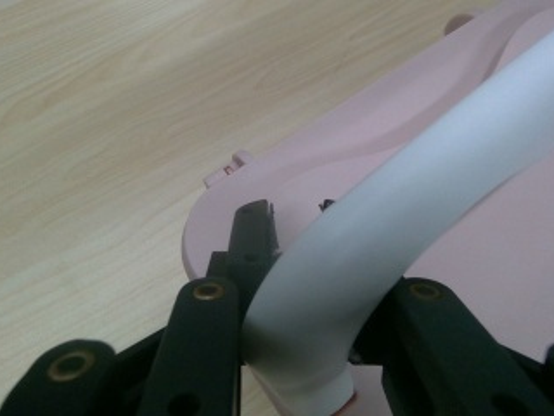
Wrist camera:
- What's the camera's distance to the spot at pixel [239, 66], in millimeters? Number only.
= 312
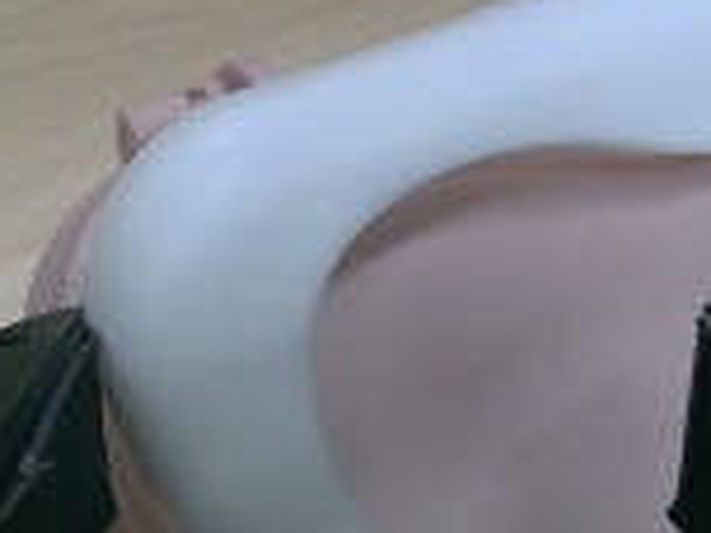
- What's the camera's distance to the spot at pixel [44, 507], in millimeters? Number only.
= 80
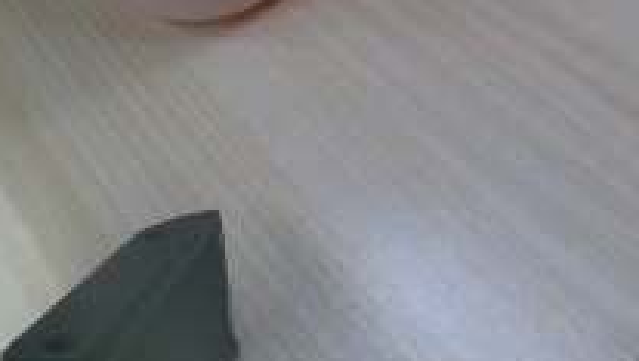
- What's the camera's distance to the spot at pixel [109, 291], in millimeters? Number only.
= 73
